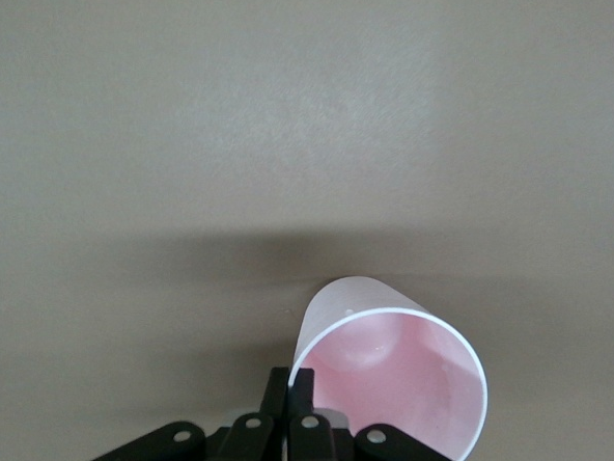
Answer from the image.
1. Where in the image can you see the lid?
The camera can't see the lid from here.
2. Locate the cup with one point.
(397, 371)
3. depth from camera for the surface at (345, 147)
I need it in centimeters. No need to be exact.
The camera depth at the surface at (345, 147) is 22 centimeters.
4. is the surface at (476, 223) further away than 50 centimeters from cam
Return a boolean.
false
